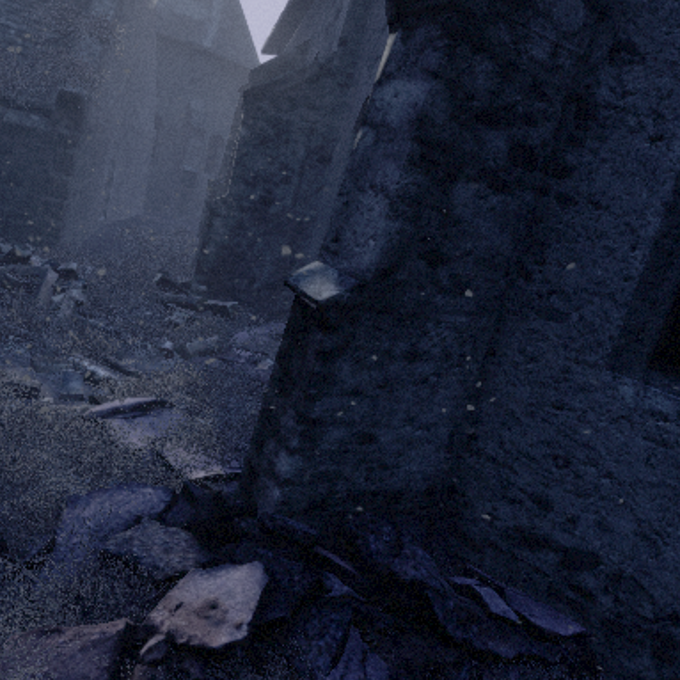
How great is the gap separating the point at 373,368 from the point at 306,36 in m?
12.9

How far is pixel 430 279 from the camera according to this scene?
3.51 metres

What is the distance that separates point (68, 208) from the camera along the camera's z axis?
11093 mm

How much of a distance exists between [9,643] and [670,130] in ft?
14.6

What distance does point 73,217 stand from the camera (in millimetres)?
11976

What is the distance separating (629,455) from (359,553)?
179 centimetres

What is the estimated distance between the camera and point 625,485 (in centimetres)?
356

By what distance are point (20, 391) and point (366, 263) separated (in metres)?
3.73

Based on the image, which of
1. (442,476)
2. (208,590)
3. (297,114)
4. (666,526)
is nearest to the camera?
(208,590)

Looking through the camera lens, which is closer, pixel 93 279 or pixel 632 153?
pixel 632 153

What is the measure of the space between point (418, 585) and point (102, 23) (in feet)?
40.6

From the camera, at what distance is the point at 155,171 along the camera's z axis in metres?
25.4

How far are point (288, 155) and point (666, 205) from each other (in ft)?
23.2

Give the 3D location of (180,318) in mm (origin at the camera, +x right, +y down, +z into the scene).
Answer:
(-2351, -323, 8461)

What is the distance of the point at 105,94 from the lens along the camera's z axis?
41.7 ft

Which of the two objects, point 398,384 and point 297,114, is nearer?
point 398,384

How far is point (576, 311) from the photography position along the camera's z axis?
12.1ft

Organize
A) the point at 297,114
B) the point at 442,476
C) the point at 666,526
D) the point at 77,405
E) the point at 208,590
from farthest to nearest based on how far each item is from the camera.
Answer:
the point at 297,114
the point at 77,405
the point at 442,476
the point at 666,526
the point at 208,590

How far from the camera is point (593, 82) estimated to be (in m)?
3.57

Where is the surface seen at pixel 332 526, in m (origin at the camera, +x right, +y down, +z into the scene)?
(-0.04, 1.23, 3.81)

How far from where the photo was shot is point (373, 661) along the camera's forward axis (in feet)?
9.95

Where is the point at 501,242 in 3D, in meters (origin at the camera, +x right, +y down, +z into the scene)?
(1.07, -0.65, 3.70)

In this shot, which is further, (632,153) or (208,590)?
(632,153)
